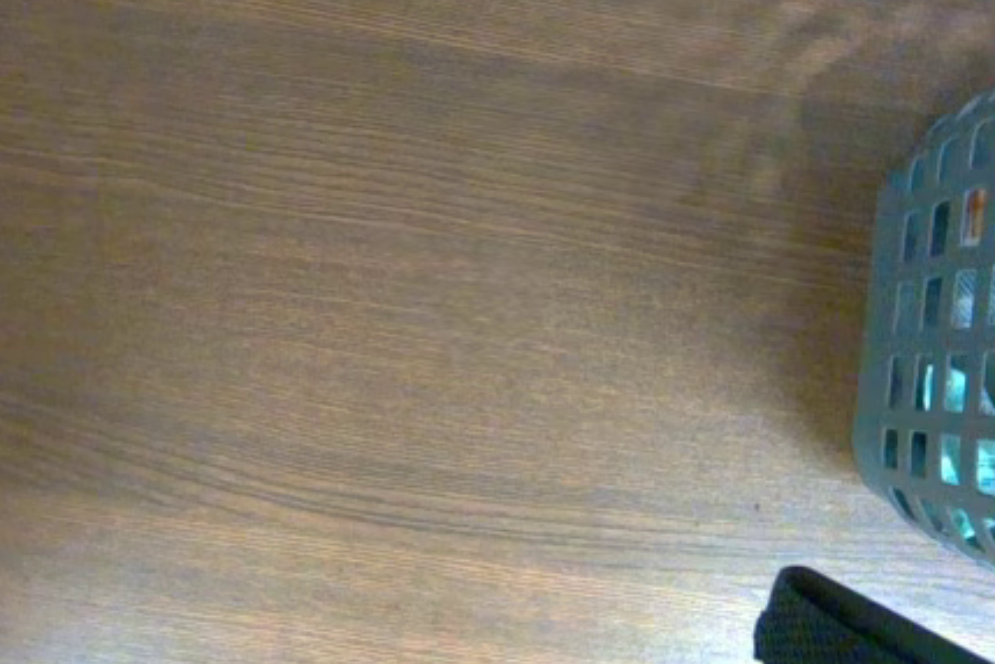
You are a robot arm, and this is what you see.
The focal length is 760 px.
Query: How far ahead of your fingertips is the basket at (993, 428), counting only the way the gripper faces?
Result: 19.0 centimeters.
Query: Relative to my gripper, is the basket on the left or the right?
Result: Right.
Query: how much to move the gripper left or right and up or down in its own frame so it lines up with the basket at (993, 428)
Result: Right by 24.5 centimeters / down by 9.2 centimeters.
